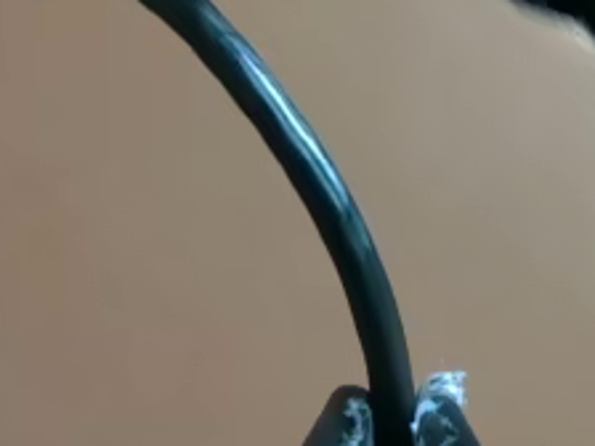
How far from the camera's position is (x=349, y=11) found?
637 millimetres

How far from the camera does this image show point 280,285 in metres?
0.698

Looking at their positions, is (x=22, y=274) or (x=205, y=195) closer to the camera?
(x=205, y=195)

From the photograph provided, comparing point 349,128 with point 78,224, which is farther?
point 78,224

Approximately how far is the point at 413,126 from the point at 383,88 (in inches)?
1.41

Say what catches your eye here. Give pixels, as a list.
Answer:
- thin black flexible cord [280,110]

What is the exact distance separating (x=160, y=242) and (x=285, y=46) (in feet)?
0.611

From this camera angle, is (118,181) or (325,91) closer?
(325,91)

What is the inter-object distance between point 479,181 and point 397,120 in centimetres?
7.8

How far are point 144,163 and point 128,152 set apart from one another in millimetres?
15

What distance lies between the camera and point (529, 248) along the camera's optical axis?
65.0 centimetres

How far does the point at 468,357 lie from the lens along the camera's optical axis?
681mm

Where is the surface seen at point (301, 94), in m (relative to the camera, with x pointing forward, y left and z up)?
(0.659, -0.004, 0.099)

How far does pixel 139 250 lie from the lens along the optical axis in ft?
2.344

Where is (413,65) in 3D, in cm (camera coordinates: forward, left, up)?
(63.6, -8.7, 11.9)

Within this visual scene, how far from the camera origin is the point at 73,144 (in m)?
0.705

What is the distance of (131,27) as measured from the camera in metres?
0.674

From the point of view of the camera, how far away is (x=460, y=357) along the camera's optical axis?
68.2 cm
